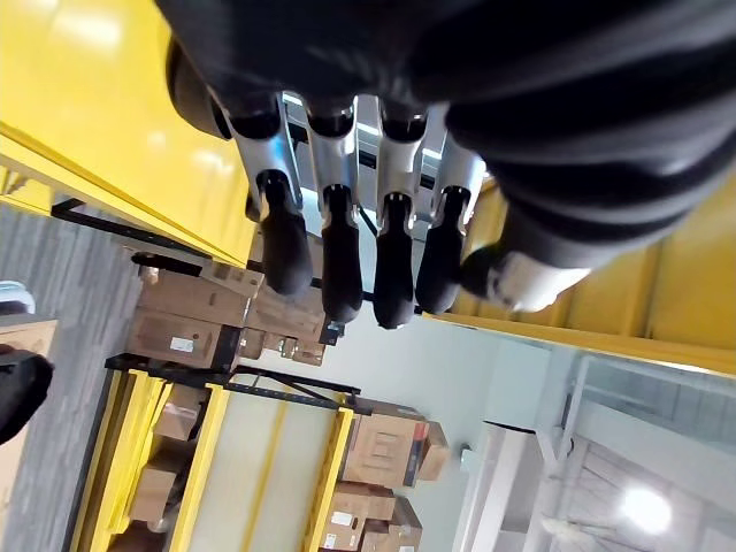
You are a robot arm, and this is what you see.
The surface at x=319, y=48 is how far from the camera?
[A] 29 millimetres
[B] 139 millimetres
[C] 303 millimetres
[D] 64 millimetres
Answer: D
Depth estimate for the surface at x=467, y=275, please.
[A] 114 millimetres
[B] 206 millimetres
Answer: A
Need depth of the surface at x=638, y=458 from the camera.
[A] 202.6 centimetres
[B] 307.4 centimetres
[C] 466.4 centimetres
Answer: A
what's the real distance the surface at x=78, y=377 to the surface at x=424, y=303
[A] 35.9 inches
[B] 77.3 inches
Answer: B
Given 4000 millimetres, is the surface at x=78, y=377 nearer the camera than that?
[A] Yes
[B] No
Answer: A
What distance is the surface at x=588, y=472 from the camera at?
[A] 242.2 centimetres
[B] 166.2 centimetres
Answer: A
